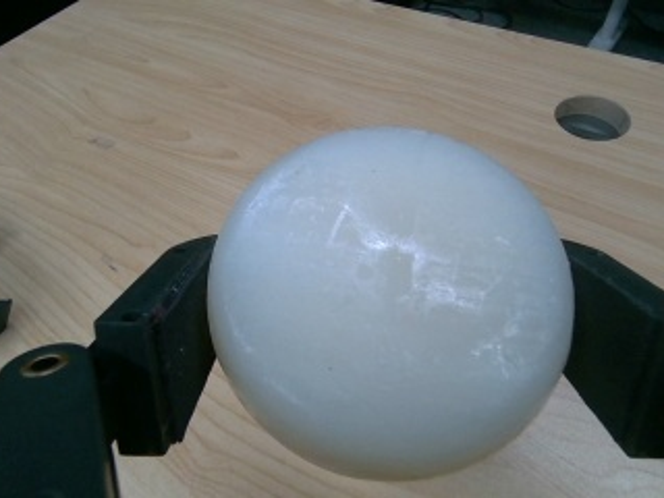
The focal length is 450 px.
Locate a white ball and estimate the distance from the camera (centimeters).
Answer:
(391, 301), 7.0 centimeters

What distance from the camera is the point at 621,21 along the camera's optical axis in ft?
4.331

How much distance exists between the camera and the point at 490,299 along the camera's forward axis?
71 mm

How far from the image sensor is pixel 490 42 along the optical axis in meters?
0.385

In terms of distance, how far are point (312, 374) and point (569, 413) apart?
0.605 feet

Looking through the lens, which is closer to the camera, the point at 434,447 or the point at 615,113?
the point at 434,447

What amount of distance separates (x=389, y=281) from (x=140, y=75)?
42.2 cm

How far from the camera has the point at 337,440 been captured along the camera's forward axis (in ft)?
0.225

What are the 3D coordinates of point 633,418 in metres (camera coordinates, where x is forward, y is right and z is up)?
(0.071, 0.049, -0.027)

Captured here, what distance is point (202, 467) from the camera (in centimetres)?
21.0

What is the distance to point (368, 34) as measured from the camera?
412mm

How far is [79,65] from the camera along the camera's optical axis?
0.437 meters

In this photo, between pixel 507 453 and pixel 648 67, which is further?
pixel 648 67

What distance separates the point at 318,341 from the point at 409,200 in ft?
0.091

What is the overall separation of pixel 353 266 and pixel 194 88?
0.370 meters

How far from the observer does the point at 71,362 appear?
0.064 metres

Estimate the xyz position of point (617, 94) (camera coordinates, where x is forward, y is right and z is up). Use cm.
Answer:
(32.9, 21.3, 11.5)

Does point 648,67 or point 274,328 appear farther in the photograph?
point 648,67
